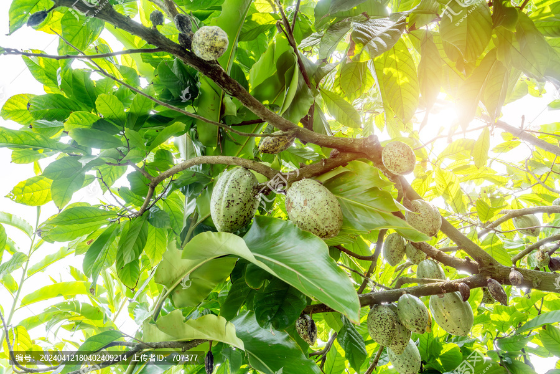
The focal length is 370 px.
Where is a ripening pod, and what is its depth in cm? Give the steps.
Position in the image: (275, 143)
Edges: (259, 148), (295, 138)
Size in pixels = √((295 − 259)² + (148 − 138)²) = 37 px
True size ≈ 8.7 cm
Distance from the camera = focal length × true size ÷ size in pixels = 370 × 8.7 ÷ 37 = 87.0 cm
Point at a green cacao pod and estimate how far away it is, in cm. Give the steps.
Position in the image: (234, 199)
Edges: (225, 231), (244, 167)
Size in pixels = √((244 − 225)² + (231 − 167)²) = 67 px
True size ≈ 14.9 cm
Distance from the camera = focal length × true size ÷ size in pixels = 370 × 14.9 ÷ 67 = 82.3 cm
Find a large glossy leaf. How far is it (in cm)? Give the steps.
Position in the image: (284, 259)
Edges: (201, 233), (354, 289)
Size in pixels = √((354 − 201)² + (289 − 233)²) = 163 px
True size ≈ 31.0 cm
Distance from the camera = focal length × true size ÷ size in pixels = 370 × 31.0 ÷ 163 = 70.4 cm
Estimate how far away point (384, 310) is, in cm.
107.0
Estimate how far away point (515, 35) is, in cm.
81.1
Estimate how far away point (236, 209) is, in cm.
81.8
